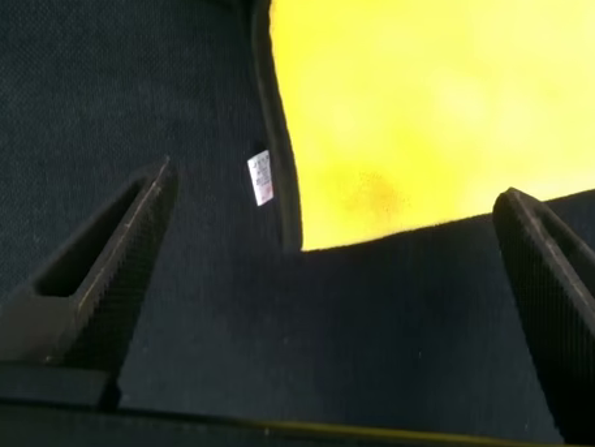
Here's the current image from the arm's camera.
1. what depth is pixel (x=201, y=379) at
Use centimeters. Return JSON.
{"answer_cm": 22.0}
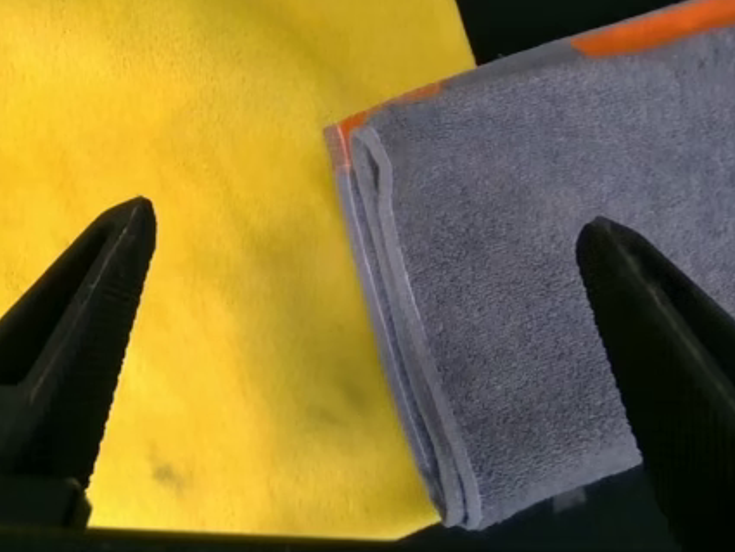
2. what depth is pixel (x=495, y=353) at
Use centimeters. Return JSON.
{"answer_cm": 21.9}
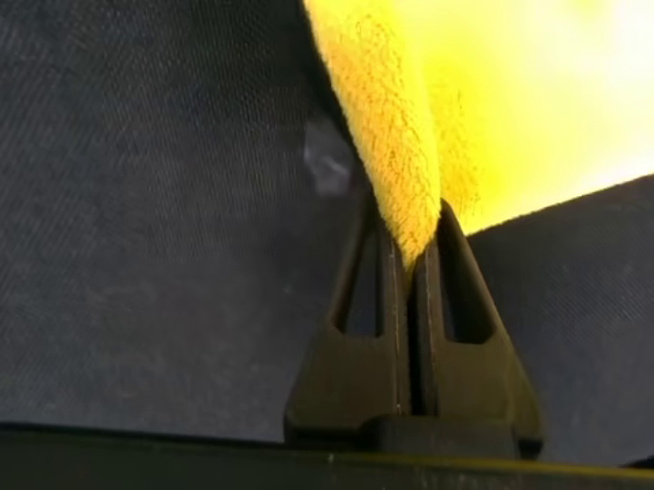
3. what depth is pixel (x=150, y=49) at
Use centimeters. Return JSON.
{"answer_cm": 12.4}
